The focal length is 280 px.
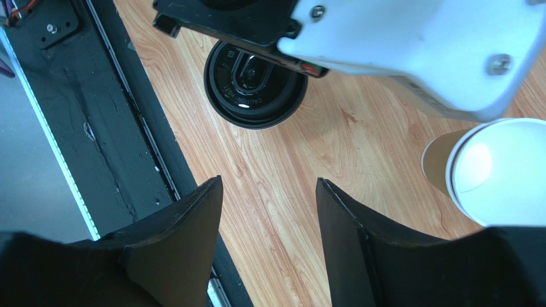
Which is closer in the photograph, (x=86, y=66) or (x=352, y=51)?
(x=352, y=51)

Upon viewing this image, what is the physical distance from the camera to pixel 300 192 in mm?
331

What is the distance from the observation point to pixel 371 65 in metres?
0.076

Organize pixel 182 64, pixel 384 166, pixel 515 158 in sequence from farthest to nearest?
pixel 182 64, pixel 384 166, pixel 515 158

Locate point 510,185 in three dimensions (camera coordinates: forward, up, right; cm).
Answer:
(20.5, -2.5, 18.2)

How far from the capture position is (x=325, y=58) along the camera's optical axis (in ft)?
0.290

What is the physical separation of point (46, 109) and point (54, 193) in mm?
115

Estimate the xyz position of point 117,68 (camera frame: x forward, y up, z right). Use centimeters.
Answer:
(35.9, 11.0, -20.0)

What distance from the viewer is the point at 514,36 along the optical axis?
6.9 centimetres

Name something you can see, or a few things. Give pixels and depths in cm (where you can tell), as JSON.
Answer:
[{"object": "lidded cup", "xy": [257, 86], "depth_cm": 22.2}, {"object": "unlidded paper cup", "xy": [496, 172]}]

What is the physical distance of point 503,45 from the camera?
0.226ft

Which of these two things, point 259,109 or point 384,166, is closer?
point 259,109

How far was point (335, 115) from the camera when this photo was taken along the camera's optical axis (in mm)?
320

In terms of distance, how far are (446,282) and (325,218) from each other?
0.254ft

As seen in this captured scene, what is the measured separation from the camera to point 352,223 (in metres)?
0.084

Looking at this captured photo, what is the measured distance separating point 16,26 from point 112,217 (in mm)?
285

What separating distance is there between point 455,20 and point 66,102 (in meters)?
0.434

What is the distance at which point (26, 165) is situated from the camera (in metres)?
0.378
